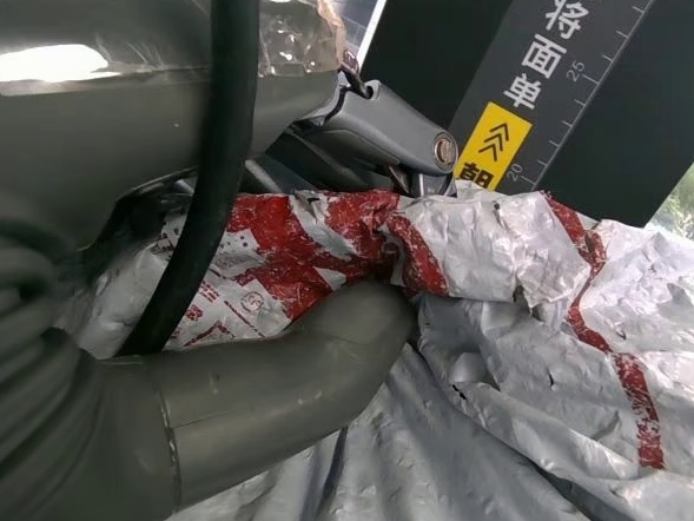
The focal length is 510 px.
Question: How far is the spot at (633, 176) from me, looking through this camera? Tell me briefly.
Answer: Somewhere near 203 mm.

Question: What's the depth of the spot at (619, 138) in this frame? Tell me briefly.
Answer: Approximately 200 mm.

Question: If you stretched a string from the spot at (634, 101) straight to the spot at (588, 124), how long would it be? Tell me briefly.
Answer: About 19 mm apart.

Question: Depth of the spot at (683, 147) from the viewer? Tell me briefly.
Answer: Looks like 192 mm.

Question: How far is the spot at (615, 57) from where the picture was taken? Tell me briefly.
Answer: 190 mm.

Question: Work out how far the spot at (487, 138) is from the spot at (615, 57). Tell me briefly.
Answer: Roughly 60 mm in a straight line.

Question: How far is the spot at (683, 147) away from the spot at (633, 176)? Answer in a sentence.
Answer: I get 22 mm.

